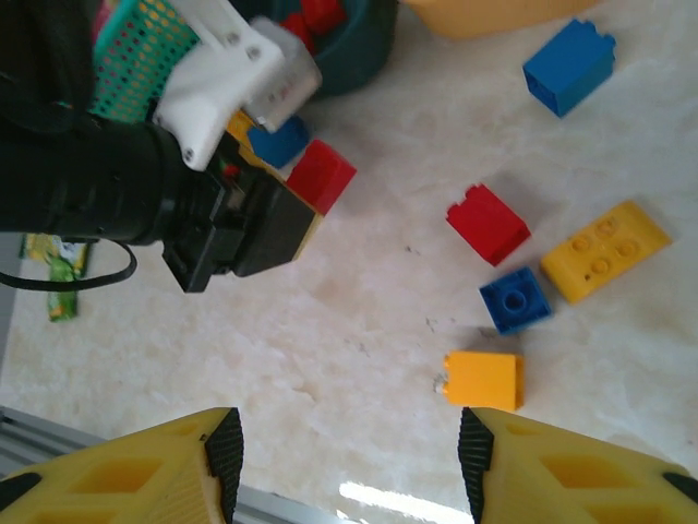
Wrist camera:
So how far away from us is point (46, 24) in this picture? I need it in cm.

approximately 13.2 cm

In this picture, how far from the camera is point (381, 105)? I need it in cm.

approximately 35.1 cm

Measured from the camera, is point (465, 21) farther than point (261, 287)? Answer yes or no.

no

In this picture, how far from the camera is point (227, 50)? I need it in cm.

approximately 19.7 cm

